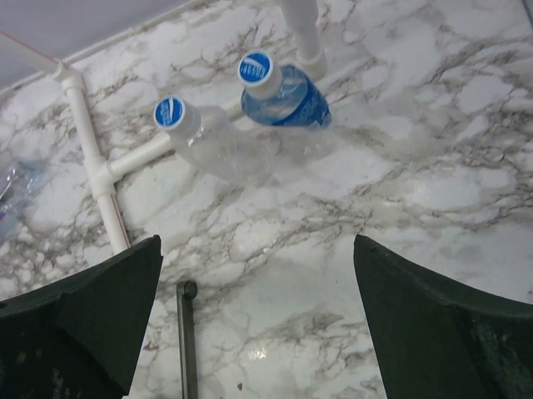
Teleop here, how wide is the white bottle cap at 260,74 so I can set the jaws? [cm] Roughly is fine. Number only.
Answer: 3
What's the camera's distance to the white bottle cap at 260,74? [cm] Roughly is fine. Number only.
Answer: 24
